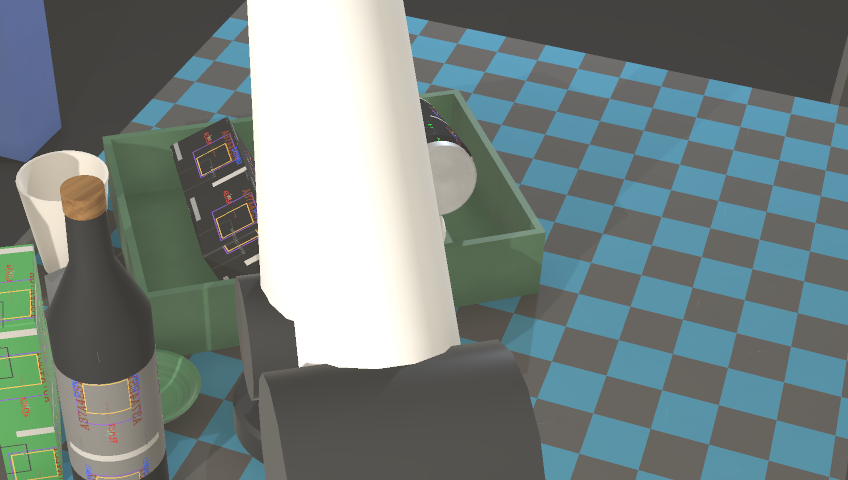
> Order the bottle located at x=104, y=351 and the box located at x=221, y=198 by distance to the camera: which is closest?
bottle
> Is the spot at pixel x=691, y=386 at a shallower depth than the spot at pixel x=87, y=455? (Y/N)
N
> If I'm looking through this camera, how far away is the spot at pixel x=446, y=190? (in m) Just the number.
1.30
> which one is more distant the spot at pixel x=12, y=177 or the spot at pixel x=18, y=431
spot at pixel x=12, y=177
